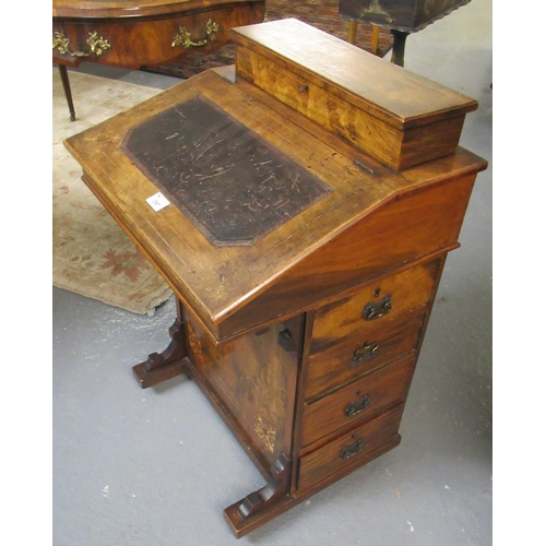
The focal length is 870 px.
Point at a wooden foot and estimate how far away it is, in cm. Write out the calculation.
Pixel: (166, 357)
Edges: (145, 388), (181, 306)
Span in pixels = √((181 − 145)² + (388 − 306)²) = 90 px
Real span ≈ 18.3 cm
Depth = focal length × real span / span in pixels = 870 × 18.3 / 90 = 176.9 cm
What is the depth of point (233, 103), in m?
1.463
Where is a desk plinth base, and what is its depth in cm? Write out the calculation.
Pixel: (275, 473)
Edges: (155, 353), (301, 501)
Span in pixels = √((301 − 155)² + (501 − 353)²) = 208 px
Real span ≈ 36.5 cm
Depth = focal length × real span / span in pixels = 870 × 36.5 / 208 = 152.7 cm
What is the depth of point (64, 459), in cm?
164.0
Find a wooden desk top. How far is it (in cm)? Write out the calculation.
Pixel: (282, 245)
Edges: (102, 199), (482, 166)
Span in pixels = √((482 − 102)² + (199 − 166)²) = 381 px
Real span ≈ 55.3 cm
Depth = focal length × real span / span in pixels = 870 × 55.3 / 381 = 126.3 cm
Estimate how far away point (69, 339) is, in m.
1.906
